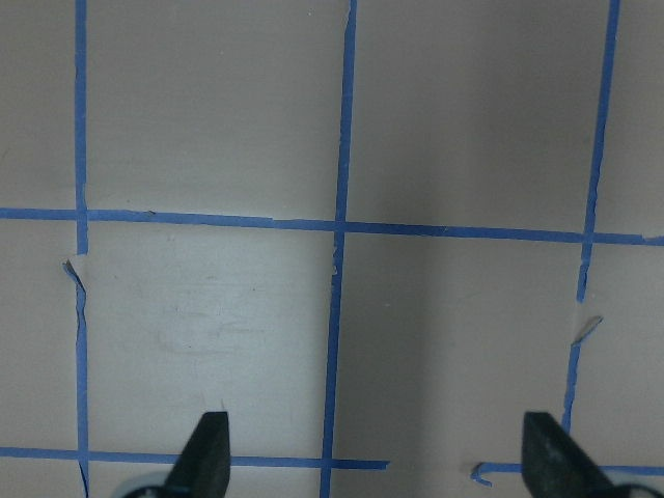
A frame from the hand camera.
Input: What's the straight distance from the surface at column 479, row 98 over to the surface at column 459, row 211, in centimeters? Leave out the unit.
Output: 10.6
Input: Depth estimate for the surface at column 261, row 142, please. Report lengths in centimeters. Leave out the unit.
Output: 44.4
Input: please estimate depth for the surface at column 481, row 427
Report lengths in centimeters. Leave out the unit.
Output: 48.6
Input: distance camera the surface at column 155, row 221
Report lengths in centimeters. Leave out the unit.
Output: 44.9
Input: Give me the range from the camera to the surface at column 23, row 475. Report lengths in centimeters. Leave out the unit.
Output: 47.5
Input: quick q: the surface at column 479, row 98 under 80 centimeters from the cam?
Output: Yes
